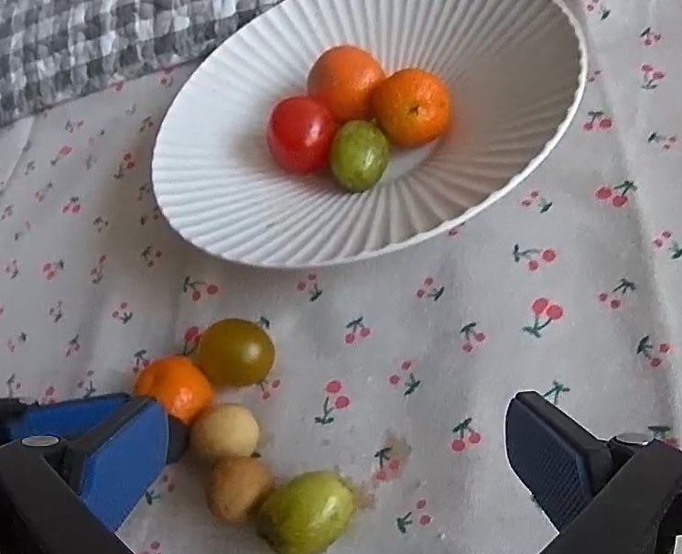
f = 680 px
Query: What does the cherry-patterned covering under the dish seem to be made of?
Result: It seems to be made of fabric.
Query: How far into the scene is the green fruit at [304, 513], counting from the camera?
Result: 21.9 centimeters
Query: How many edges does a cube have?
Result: 12 edges
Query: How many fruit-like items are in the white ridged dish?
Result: Four
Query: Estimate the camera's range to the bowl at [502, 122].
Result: 29.4 centimeters
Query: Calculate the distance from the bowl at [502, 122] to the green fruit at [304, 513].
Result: 18.6 centimeters
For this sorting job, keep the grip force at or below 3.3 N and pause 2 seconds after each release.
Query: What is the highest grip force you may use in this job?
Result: 3.3 N
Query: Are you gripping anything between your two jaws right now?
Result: No, the jaws are open and nothing is gripped.
